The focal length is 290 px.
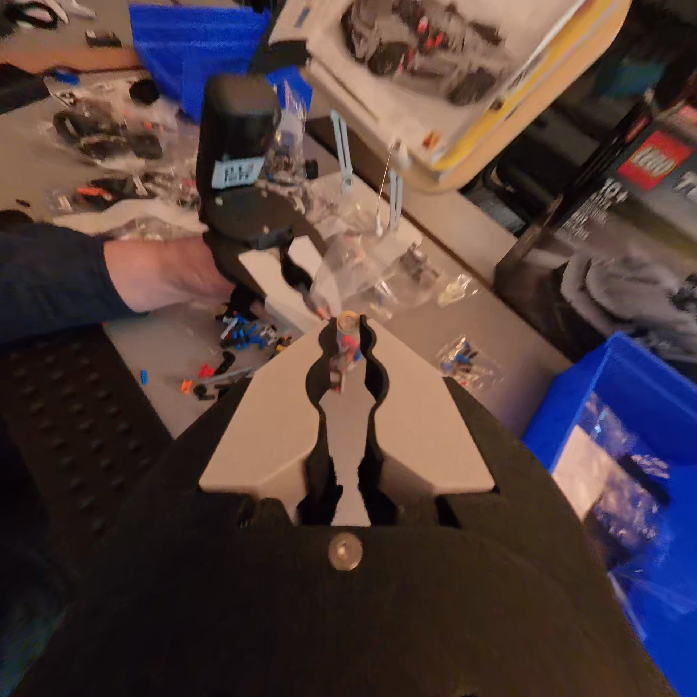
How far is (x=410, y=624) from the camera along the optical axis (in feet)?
0.137

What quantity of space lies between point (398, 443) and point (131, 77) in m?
0.899

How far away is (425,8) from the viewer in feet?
1.031

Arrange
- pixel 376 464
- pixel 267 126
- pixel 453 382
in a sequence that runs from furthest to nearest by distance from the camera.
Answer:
pixel 267 126 > pixel 453 382 > pixel 376 464

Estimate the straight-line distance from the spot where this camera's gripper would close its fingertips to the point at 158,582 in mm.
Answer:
122

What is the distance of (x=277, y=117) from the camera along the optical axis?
0.192 meters

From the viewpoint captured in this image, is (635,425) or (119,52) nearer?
(635,425)

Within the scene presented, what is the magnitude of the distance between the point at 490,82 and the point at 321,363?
360 mm

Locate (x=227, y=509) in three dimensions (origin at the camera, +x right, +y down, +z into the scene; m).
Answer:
(-0.024, 0.032, 0.059)

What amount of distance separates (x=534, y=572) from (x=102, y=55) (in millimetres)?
956

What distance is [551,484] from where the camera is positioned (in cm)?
6.4

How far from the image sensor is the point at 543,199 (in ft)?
3.623

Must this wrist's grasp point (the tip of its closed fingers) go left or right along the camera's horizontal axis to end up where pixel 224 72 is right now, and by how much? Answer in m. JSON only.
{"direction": "left", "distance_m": 0.220}

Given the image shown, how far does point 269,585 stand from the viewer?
0.045 metres

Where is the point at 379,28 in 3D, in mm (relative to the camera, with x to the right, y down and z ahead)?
(36, -366, 335)

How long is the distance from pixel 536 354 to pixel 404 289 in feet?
0.754

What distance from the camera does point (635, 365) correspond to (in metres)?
0.369

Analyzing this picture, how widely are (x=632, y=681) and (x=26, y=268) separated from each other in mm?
404

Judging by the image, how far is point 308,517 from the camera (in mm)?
291

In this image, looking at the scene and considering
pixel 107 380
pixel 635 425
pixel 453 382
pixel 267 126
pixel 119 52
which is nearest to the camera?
pixel 453 382

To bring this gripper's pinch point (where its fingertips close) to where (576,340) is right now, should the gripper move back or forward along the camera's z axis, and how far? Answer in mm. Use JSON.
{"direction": "forward", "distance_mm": 290}

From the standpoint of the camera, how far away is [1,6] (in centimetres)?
50.6

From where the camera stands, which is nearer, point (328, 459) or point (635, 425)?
point (328, 459)

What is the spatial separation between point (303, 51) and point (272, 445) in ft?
1.793

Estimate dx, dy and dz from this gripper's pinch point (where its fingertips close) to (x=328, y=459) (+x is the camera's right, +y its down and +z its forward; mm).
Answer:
(-22, 133, 159)

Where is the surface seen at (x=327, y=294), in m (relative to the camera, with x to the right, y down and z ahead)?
(-0.017, -0.043, 0.229)

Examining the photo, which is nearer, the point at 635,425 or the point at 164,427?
the point at 164,427
